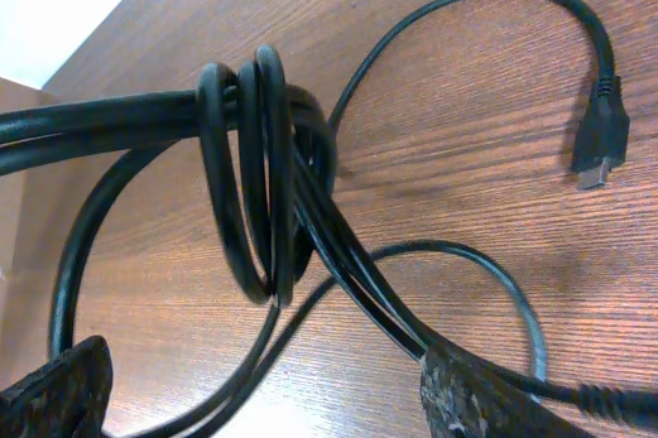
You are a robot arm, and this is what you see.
Q1. In this image, how far are the gripper's fingertips from the plug at (603, 134)?
A1. Approx. 0.185 metres

